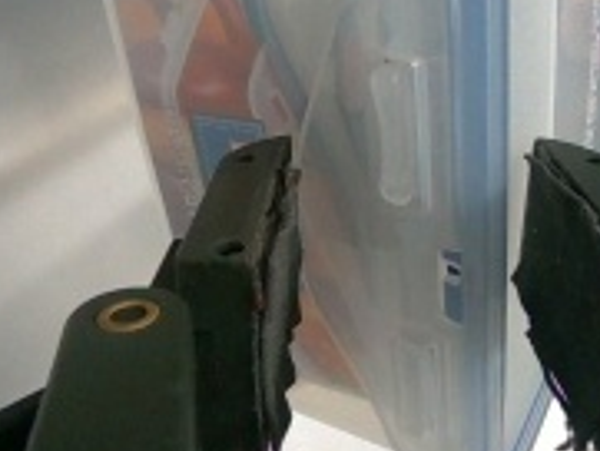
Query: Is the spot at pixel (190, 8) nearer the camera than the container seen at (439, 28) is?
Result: No
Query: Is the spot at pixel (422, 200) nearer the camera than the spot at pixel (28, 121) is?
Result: Yes
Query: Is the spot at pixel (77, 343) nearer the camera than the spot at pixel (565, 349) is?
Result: Yes
